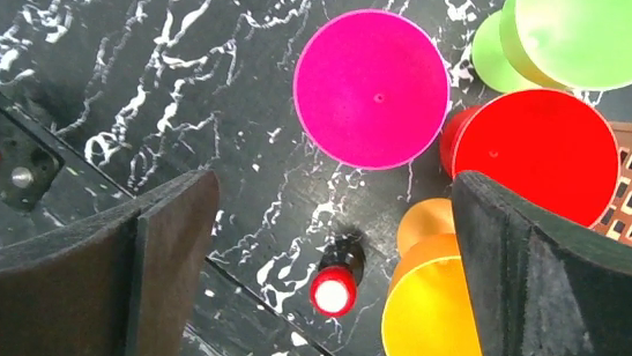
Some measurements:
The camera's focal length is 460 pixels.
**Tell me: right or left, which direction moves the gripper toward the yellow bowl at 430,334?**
Right.

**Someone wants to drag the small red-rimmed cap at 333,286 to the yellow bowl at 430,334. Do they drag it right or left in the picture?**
Right.

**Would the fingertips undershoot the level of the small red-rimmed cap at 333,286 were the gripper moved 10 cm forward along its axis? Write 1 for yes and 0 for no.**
0

